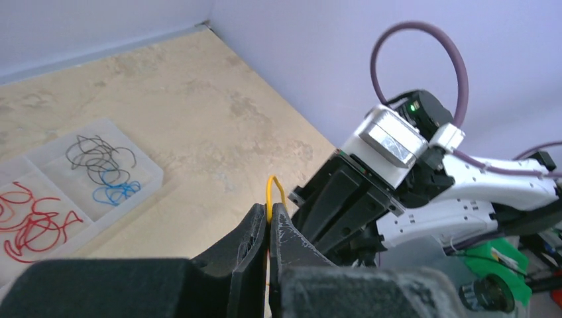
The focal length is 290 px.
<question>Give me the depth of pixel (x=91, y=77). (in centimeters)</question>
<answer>Maybe 65.6 cm.</answer>
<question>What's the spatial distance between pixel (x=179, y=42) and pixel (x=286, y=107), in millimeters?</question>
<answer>Straight line: 369 mm.</answer>
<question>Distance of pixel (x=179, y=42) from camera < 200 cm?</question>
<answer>yes</answer>
